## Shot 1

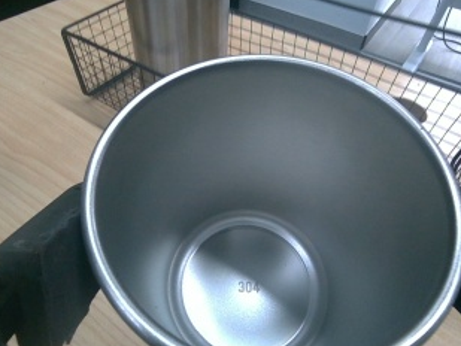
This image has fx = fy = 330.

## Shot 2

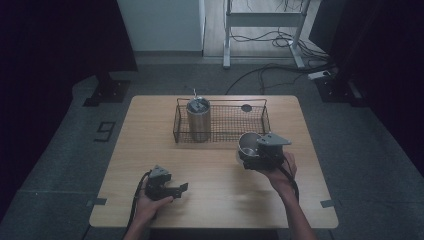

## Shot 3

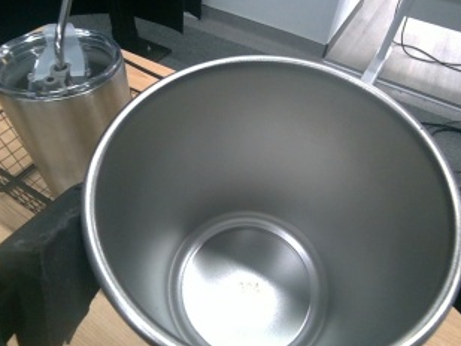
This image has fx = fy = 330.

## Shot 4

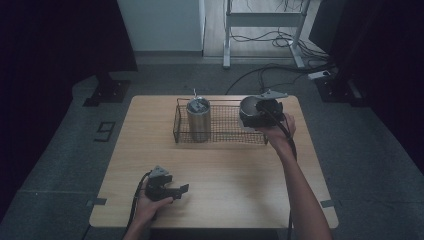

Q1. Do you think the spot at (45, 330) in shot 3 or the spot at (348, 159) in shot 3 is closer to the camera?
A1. The spot at (45, 330) in shot 3

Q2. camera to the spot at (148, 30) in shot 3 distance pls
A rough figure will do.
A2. Roughly 1818mm

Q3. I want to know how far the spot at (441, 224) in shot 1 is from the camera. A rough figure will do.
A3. Roughly 72mm

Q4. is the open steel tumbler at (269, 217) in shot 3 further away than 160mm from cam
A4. No

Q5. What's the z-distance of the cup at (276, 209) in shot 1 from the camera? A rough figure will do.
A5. Roughly 120mm

